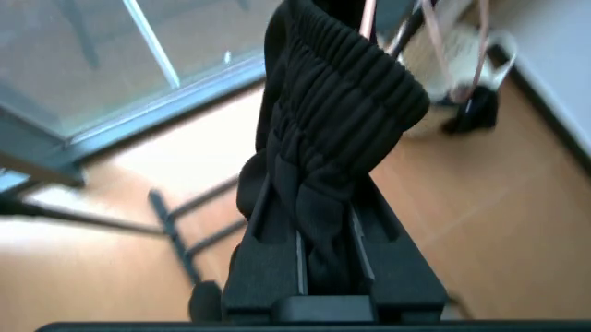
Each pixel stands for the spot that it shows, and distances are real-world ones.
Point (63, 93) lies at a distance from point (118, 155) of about 34 cm.
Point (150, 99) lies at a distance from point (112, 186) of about 41 cm.
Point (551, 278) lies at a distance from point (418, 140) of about 79 cm.
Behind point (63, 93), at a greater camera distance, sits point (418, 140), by 36 cm.
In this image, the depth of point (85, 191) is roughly 125 cm.
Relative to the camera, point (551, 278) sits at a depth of 123 cm.
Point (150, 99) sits 130 cm from the camera.
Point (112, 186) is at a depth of 127 cm.
